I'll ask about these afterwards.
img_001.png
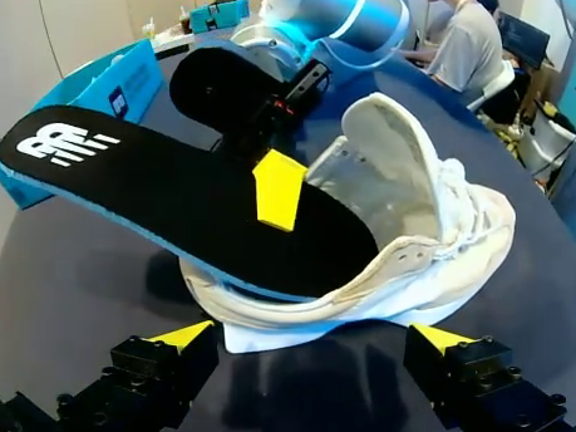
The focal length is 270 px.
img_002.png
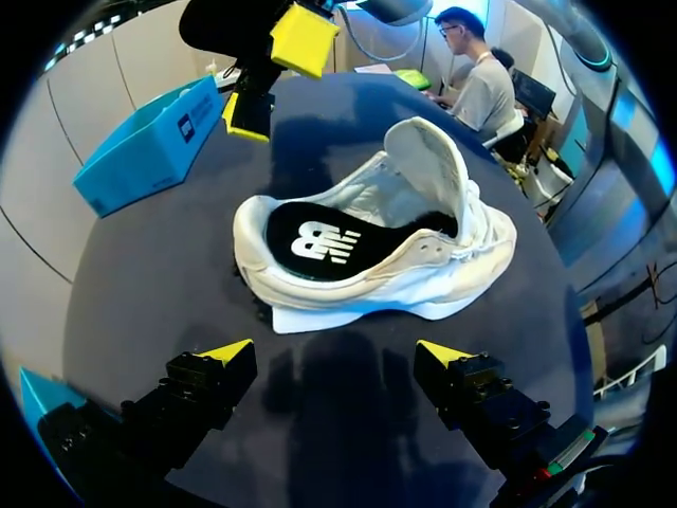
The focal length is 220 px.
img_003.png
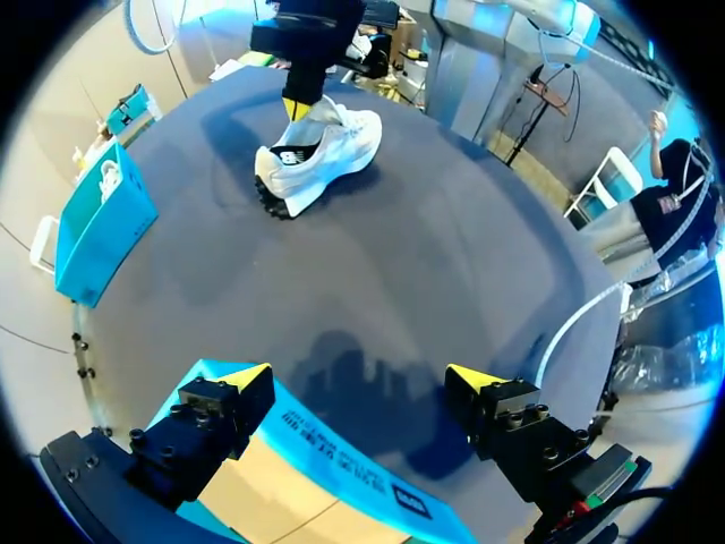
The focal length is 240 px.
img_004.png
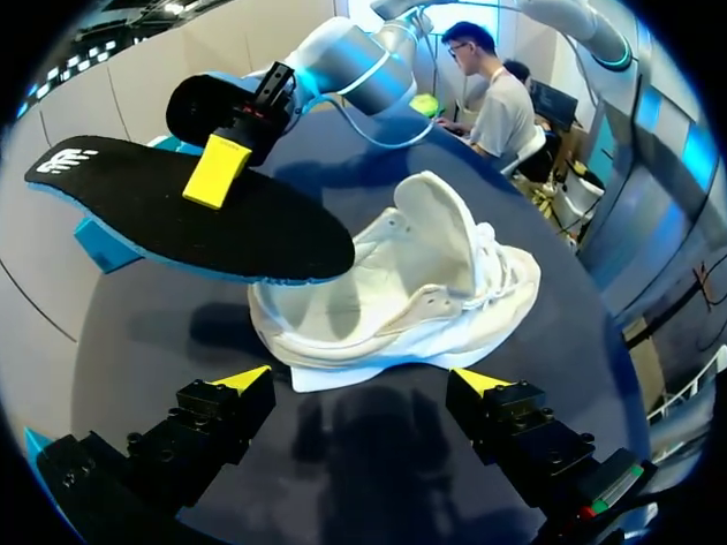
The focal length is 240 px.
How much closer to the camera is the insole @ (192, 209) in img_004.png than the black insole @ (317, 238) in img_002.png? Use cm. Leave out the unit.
7.3
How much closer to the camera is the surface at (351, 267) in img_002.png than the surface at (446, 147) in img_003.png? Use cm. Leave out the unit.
29.7
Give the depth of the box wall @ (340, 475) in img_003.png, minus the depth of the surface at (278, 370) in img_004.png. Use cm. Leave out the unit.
-5.8
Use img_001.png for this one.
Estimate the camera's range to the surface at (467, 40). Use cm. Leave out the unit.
57.9
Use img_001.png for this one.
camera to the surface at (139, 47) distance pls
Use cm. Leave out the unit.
43.0
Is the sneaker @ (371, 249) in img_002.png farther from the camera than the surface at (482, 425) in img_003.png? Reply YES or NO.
YES
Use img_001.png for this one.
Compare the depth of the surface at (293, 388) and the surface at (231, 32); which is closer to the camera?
surface at (293, 388)
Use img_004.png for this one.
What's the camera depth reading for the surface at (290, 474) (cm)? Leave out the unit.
15.5
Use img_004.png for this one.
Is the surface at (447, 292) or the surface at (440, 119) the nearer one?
surface at (447, 292)
